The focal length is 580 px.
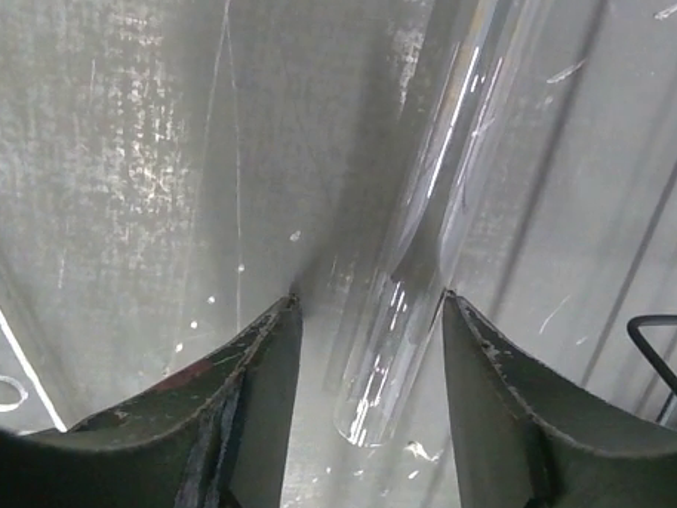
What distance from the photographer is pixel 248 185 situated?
0.444 feet

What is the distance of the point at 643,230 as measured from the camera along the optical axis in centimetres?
15.4

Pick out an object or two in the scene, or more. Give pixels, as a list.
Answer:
- clear glass tube [474,148]

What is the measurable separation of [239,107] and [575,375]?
5.08 inches

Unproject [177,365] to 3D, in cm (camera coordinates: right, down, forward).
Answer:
(-4.2, 2.9, 15.8)

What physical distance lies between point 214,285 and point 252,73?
54 mm

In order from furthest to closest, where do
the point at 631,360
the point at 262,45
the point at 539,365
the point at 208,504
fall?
the point at 631,360 > the point at 262,45 > the point at 539,365 > the point at 208,504

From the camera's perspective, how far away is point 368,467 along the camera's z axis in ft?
0.612

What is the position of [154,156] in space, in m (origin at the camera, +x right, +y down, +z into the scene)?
(-0.040, -0.022, 0.130)

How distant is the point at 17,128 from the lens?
0.124 m

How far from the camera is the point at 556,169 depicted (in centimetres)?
14.2

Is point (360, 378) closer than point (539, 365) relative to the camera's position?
No

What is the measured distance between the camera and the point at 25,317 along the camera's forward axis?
14.6 centimetres

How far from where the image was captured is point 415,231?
146 millimetres

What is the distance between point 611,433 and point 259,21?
0.323ft

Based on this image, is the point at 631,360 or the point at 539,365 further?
the point at 631,360

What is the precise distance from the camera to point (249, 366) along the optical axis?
98mm

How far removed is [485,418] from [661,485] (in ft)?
0.147
